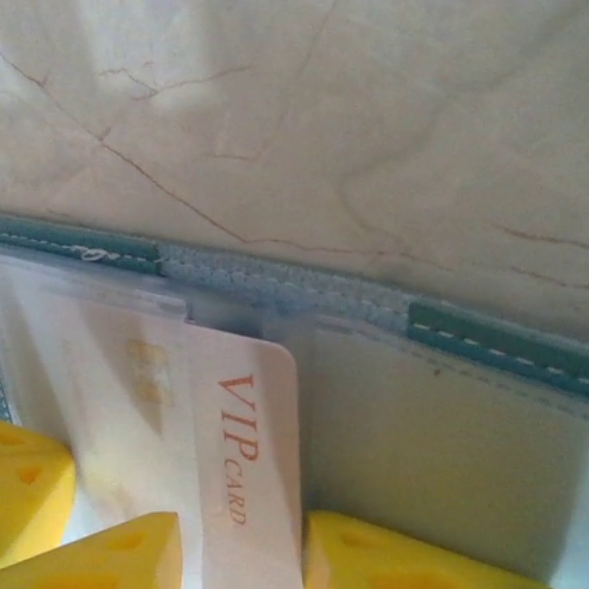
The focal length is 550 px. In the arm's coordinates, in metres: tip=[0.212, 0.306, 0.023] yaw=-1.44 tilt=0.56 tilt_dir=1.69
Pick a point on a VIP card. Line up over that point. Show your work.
VIP card: at (247, 471)
Where the gripper would land: (242, 537)
Offset right in the picture ≈ 0.001 m
Offset up in the picture ≈ 0.015 m
Picture right, in the arm's axes = (cos(yaw), sin(yaw)) = (cos(-1.44), sin(-1.44)) = (0.130, -0.991)
Picture up, in the arm's axes = (-sin(yaw), cos(yaw)) = (0.991, 0.130)
Move = offset right * picture right + offset up * picture up = 0.001 * (0.130, -0.991) + 0.015 * (0.991, 0.130) = (0.015, 0.001) m
Target = tip + move = (0.212, 0.306) + (0.015, 0.001) = (0.227, 0.307) m
Length of the move = sqrt(0.015^2 + 0.001^2) = 0.015 m
Lined up already (within 0.02 m)? 0.015 < 0.02, so yes
